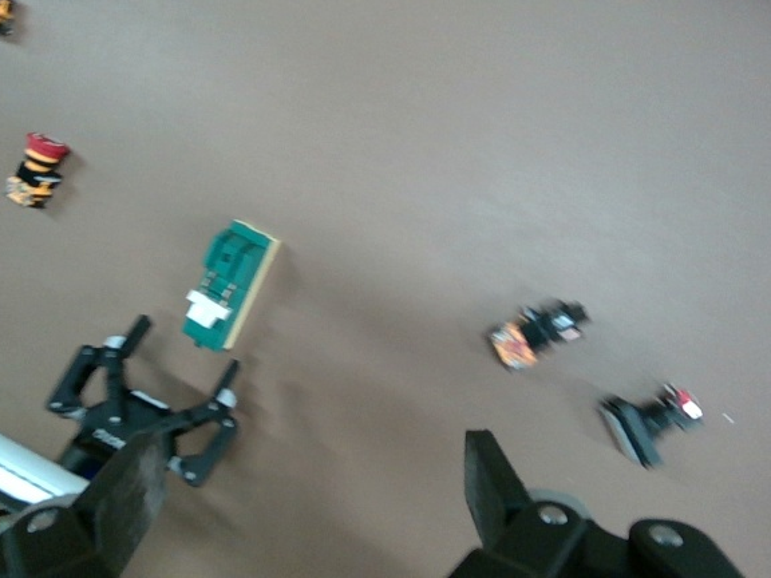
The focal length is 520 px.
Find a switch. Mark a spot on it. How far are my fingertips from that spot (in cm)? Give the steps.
Where the fingertips would meet: at (312, 447), depth ≈ 16.4 cm
Switch: at (228, 284), depth ≈ 47.5 cm
Ahead = object depth - fingertip depth = 47.5 - 16.4 = 31.1 cm
Right of the fingertips ≈ -9.7 cm
Down from the fingertips ≈ -3.7 cm
Distance = sqrt(ahead^2 + right^2 + down^2) = sqrt(31.1^2 + (-9.7)^2 + (-3.7)^2) = 32.8 cm
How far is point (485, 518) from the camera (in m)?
0.125
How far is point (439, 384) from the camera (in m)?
0.465
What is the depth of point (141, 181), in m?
0.538
